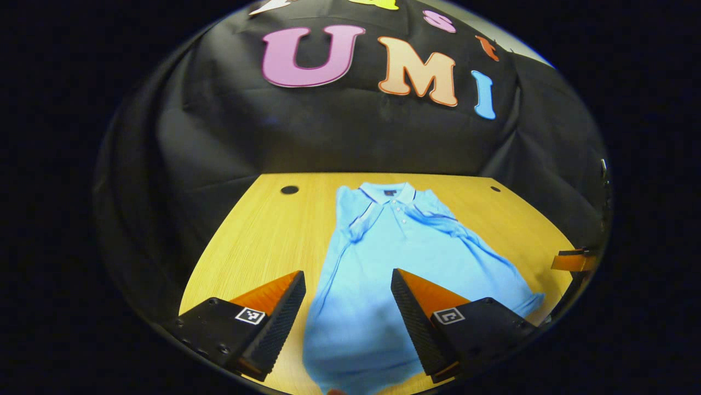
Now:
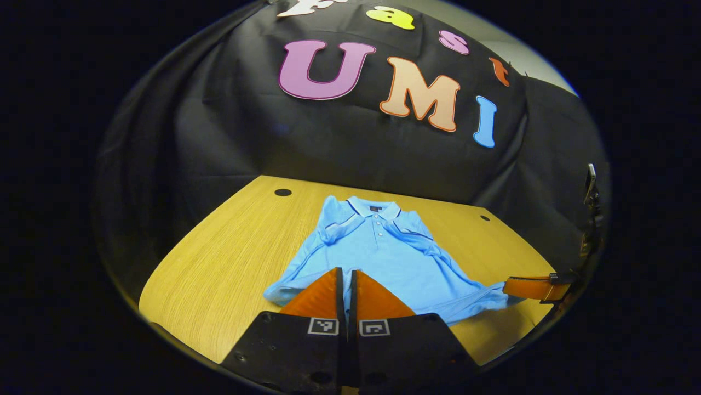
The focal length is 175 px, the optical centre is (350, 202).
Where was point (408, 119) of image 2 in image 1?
[410, 97]
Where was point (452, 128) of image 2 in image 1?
[454, 103]
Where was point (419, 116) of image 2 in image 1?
[420, 93]
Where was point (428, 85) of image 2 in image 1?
[424, 62]
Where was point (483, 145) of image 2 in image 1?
[485, 117]
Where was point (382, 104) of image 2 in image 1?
[381, 84]
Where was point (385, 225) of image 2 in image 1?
[406, 210]
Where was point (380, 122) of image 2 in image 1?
[381, 102]
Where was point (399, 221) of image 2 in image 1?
[418, 203]
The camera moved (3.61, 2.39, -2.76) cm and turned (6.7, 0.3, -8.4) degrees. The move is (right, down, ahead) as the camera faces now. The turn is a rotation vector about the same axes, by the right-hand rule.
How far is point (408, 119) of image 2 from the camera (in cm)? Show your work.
In image 1: (410, 97)
Lens distortion: too large to triangulate
Depth by eye ~ 51.2 cm
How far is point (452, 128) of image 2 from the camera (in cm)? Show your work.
In image 1: (454, 103)
Lens distortion: too large to triangulate
Depth by eye ~ 52.9 cm
